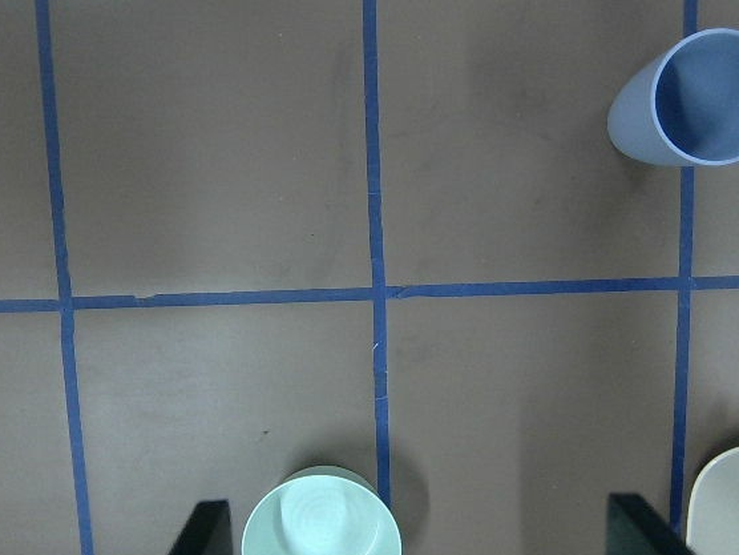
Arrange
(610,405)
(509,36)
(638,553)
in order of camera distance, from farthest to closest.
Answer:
(610,405), (509,36), (638,553)

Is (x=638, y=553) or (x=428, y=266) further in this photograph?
(x=428, y=266)

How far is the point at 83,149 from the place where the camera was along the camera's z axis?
471 mm

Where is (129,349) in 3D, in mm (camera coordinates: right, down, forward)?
(-189, 57, 487)

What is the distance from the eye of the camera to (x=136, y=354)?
19.21 inches

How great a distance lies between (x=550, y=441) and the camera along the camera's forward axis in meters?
0.494

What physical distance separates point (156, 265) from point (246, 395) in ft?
0.407

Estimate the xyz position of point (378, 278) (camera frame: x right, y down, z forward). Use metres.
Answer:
(0.007, 0.001, 0.481)

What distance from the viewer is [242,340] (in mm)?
486

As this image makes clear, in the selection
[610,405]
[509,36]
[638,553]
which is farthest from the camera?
[610,405]

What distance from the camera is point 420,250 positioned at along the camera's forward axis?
0.478 m

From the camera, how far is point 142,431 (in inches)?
19.46

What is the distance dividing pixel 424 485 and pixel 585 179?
0.892 ft

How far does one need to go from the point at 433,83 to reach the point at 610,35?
13.5 centimetres

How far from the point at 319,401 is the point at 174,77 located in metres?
0.271

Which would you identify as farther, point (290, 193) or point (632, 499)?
point (290, 193)

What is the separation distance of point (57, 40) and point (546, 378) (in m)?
0.454

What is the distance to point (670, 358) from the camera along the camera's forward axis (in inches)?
19.13

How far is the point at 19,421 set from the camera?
0.494 m

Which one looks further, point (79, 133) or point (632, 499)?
point (79, 133)

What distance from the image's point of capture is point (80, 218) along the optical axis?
0.477m

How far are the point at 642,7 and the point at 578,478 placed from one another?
36.5 cm

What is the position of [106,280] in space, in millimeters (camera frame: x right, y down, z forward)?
(-204, 2, 482)
